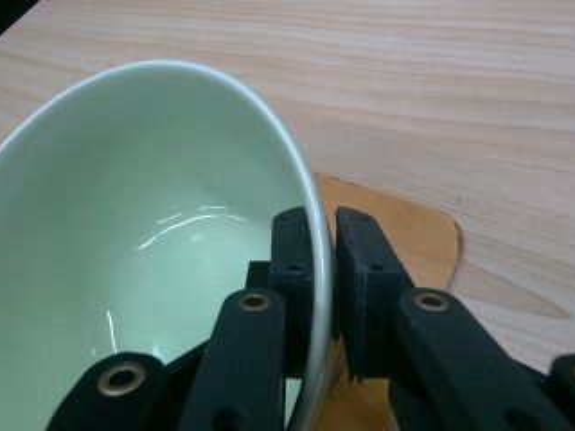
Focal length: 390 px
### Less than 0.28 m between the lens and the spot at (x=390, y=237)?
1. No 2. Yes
2

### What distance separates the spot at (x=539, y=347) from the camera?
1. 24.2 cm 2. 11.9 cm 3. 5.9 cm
2

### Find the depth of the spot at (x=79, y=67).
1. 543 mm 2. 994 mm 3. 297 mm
3

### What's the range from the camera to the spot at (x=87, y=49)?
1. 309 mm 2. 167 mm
1

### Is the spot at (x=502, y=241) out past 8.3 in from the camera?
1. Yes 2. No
2

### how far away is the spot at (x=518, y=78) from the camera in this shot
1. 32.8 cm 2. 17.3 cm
2

